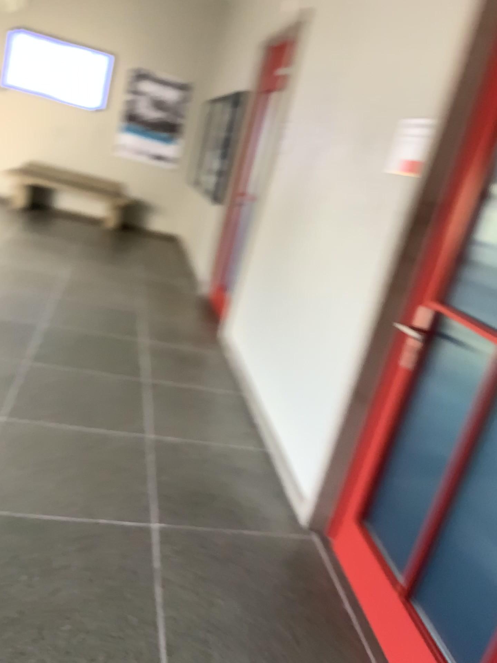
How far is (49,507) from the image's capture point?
210cm

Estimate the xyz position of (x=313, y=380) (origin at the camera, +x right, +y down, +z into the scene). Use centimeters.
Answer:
(31, 25, 269)

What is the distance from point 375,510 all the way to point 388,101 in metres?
1.86

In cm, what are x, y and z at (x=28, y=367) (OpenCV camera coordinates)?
(-125, 22, 315)

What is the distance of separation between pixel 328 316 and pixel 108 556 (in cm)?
142

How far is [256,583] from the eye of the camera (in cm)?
201

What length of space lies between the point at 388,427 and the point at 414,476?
1.17 feet

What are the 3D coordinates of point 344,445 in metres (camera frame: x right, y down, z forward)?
(0.39, 0.48, 2.32)

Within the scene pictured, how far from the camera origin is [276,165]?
4156 mm

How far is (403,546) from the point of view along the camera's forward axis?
8.13 feet

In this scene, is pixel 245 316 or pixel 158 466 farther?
pixel 245 316

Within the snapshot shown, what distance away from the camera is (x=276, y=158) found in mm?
4227

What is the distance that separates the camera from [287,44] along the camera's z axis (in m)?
4.34

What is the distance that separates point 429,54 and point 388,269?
88cm

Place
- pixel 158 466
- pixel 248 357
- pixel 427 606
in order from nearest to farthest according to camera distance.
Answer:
pixel 427 606 < pixel 158 466 < pixel 248 357

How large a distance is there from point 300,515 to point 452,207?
1.42 metres

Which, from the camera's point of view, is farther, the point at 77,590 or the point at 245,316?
the point at 245,316

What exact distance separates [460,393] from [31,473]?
1678 mm

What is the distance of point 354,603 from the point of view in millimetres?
2035

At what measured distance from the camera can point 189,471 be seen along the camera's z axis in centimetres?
257

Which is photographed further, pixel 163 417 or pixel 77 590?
pixel 163 417

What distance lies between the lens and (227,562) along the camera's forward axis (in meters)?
2.07

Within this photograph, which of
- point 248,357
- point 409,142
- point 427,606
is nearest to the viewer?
point 427,606
